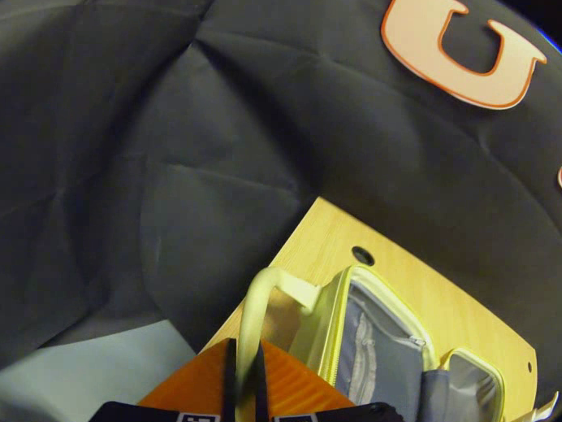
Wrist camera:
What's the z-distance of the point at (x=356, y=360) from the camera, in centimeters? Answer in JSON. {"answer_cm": 20.4}
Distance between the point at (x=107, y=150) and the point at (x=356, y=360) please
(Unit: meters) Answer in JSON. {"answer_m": 0.558}
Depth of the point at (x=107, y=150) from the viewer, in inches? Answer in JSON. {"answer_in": 16.5}
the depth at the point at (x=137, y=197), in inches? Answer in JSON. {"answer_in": 21.7}
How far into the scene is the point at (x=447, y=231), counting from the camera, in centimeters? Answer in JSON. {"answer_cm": 56.5}
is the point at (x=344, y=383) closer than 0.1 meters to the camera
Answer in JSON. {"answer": false}
